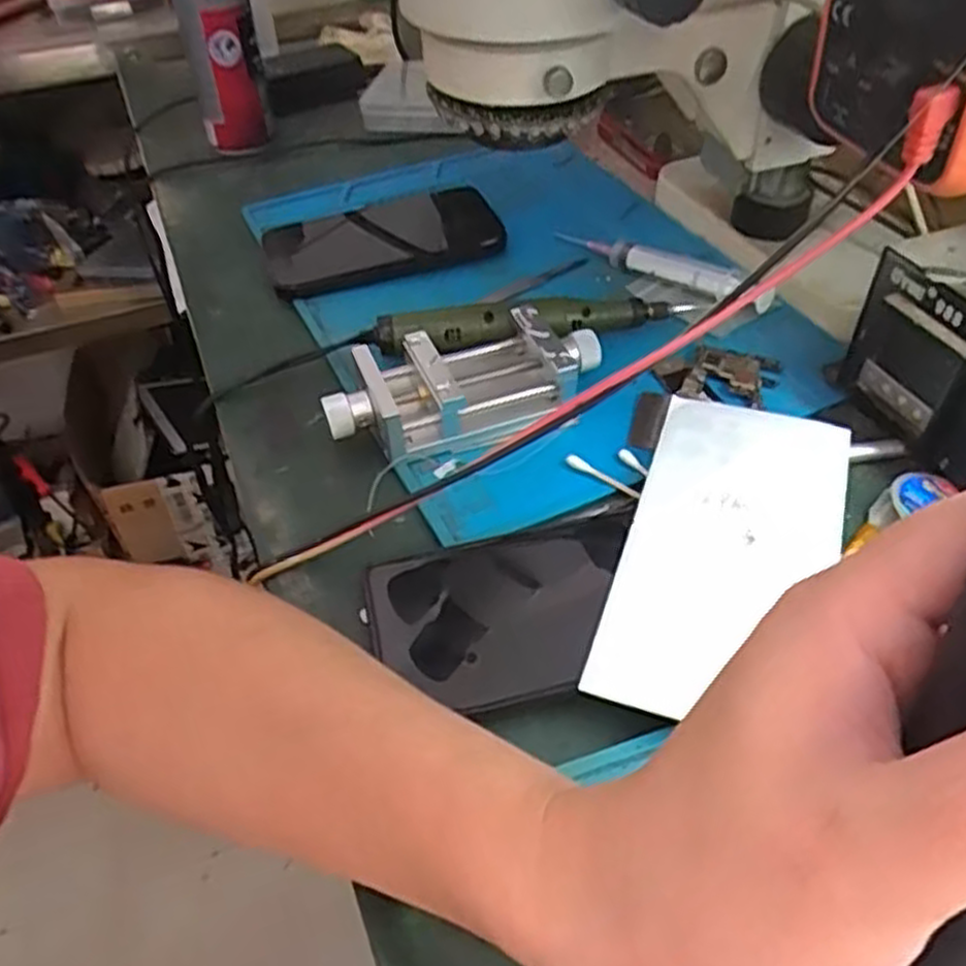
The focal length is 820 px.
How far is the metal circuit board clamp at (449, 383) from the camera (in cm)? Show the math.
Edges: (325, 419), (601, 353)
Real size ~ 14.0 cm
Size in the image = sqrt((601 - 325)**2 + (419 - 353)**2) = 284 px
Depth = focal length * real size / size in the image = 820 * 14.0 / 284 = 40.4 cm
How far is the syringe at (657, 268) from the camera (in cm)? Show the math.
Edges: (556, 236), (773, 302)
Real size ~ 13.4 cm
Size in the image = sqrt((773 - 556)**2 + (302 - 236)**2) = 227 px
Depth = focal length * real size / size in the image = 820 * 13.4 / 227 = 48.4 cm
